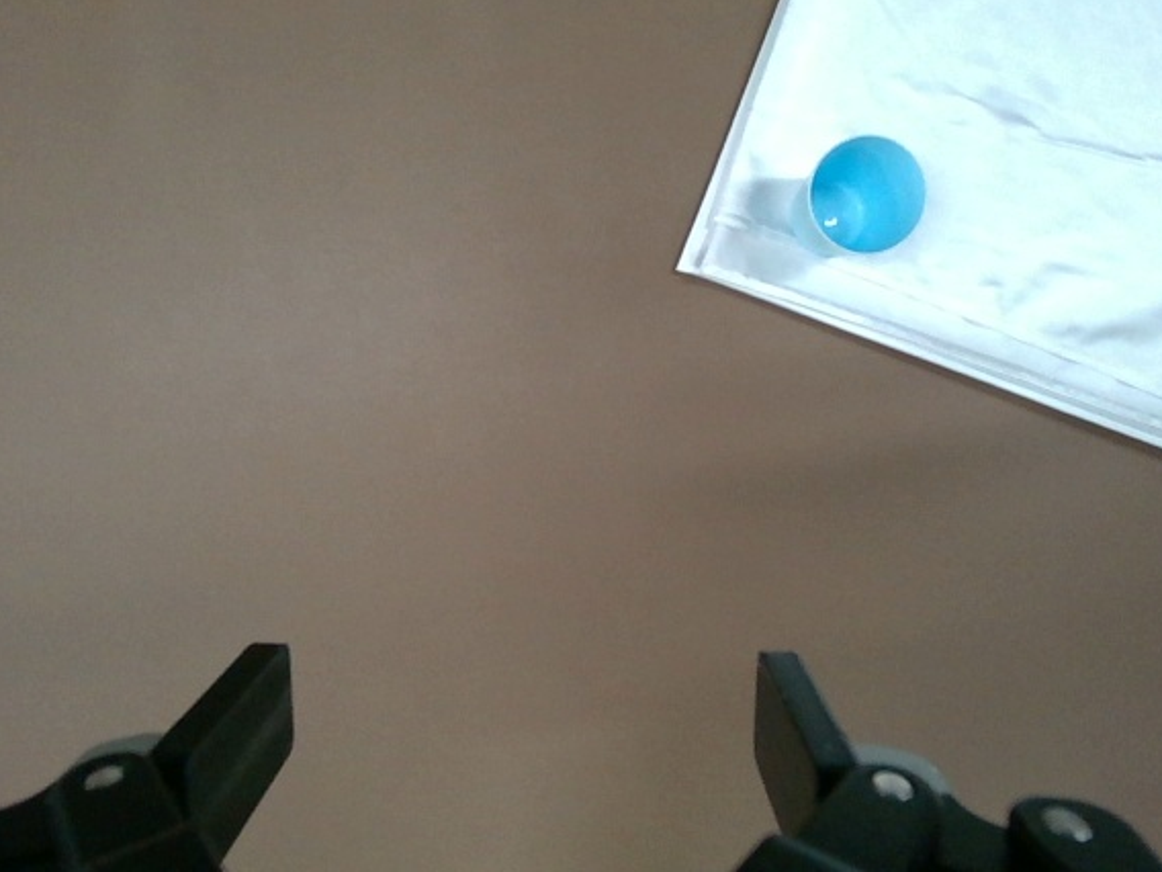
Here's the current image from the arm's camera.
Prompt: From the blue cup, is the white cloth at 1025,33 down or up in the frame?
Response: up

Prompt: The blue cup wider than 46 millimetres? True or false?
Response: true

